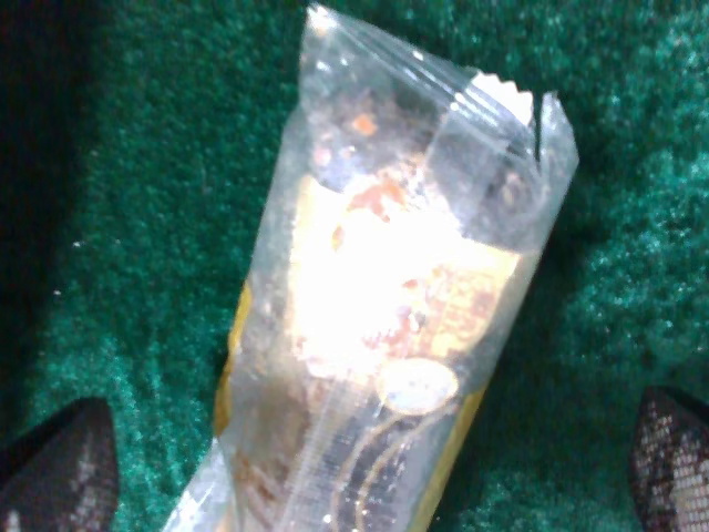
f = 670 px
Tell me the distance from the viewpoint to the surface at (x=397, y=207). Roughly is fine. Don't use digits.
Ninety-three millimetres.
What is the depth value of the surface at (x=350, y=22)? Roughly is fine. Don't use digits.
One hundred four millimetres.
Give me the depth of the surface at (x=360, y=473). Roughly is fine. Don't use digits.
One hundred six millimetres.
